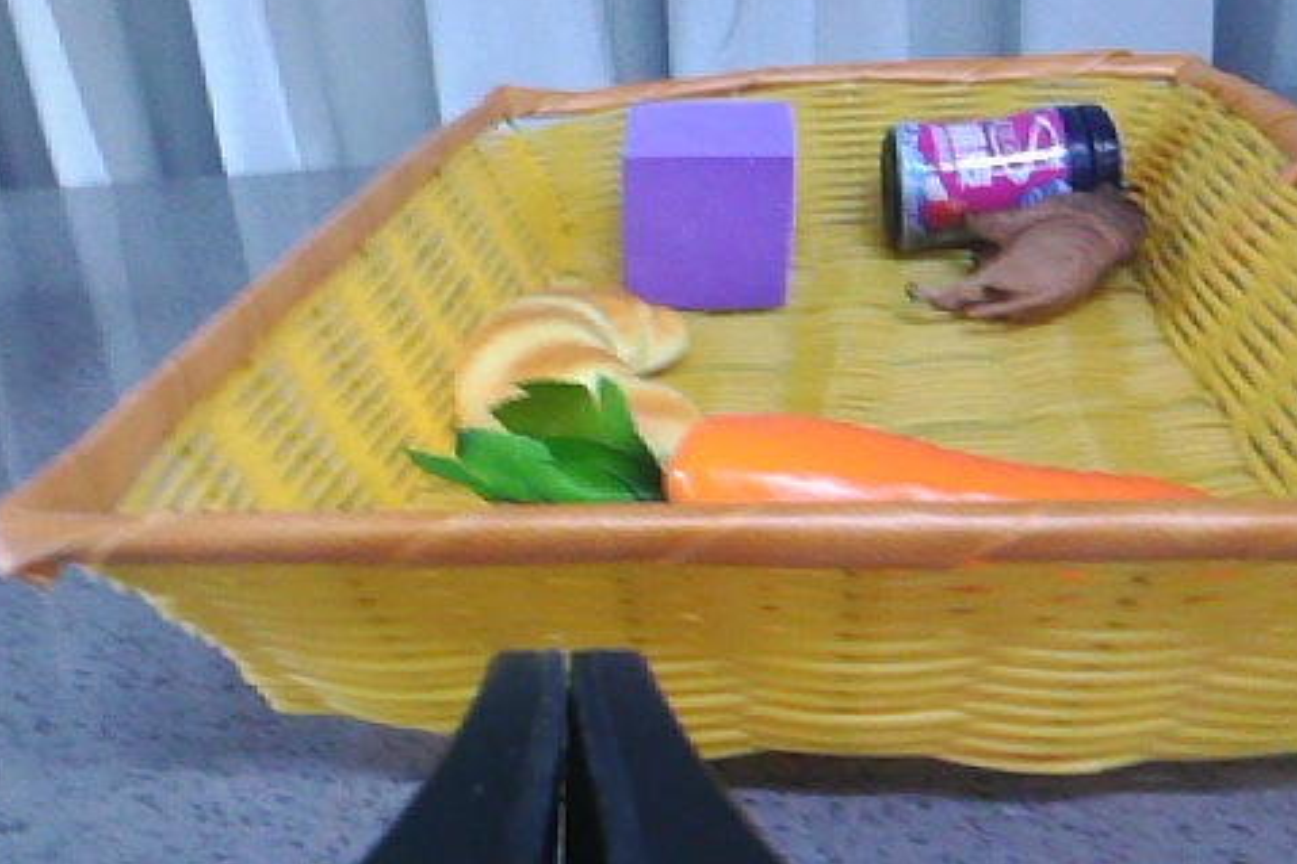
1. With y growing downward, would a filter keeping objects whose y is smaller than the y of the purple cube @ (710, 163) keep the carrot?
no
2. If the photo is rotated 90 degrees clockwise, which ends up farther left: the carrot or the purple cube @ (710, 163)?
the carrot
